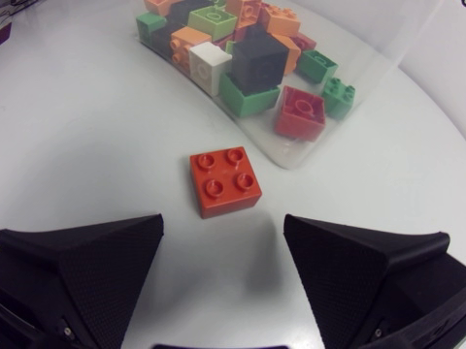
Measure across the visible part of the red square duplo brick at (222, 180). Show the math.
True size ~ 3.2 cm
Endpoints: (194, 188), (253, 173)
Size in the image = sqrt((253 - 194)**2 + (188 - 173)**2) = 61 px
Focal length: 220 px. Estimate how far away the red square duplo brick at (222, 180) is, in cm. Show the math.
Depth = focal length * true size / size in the image = 220 * 3.2 / 61 = 11.5 cm
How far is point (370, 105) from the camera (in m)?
0.21
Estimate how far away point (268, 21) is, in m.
0.08
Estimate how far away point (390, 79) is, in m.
0.26
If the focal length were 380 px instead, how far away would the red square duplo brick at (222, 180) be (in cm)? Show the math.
Depth = focal length * true size / size in the image = 380 * 3.2 / 61 = 19.9 cm
